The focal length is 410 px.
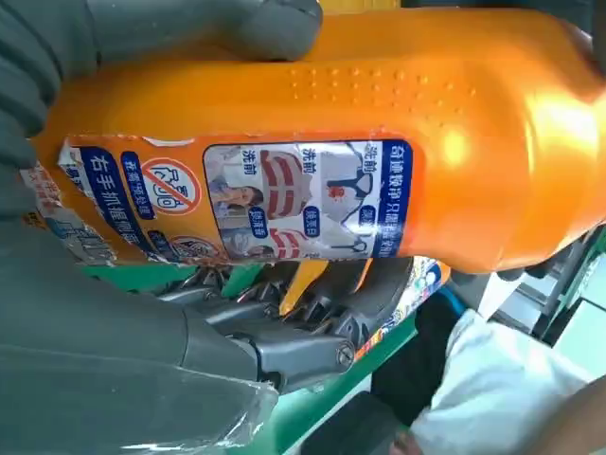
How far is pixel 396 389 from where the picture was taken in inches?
33.83

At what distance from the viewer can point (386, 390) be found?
871 millimetres

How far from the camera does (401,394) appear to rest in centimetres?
84.9

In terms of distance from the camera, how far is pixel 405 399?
84.1cm

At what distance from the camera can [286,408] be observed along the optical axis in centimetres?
66.6
